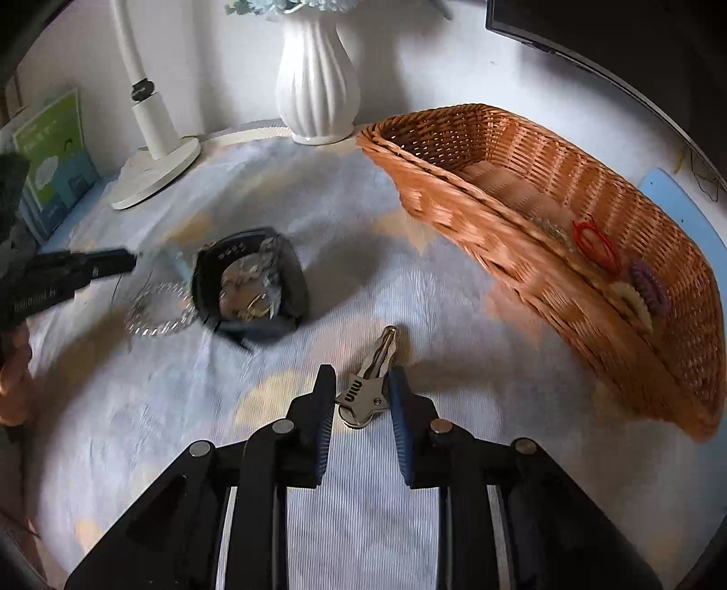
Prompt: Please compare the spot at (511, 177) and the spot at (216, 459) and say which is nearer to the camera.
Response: The spot at (216, 459)

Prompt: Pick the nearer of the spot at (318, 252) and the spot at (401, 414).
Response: The spot at (401, 414)

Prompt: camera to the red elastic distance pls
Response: 15 centimeters

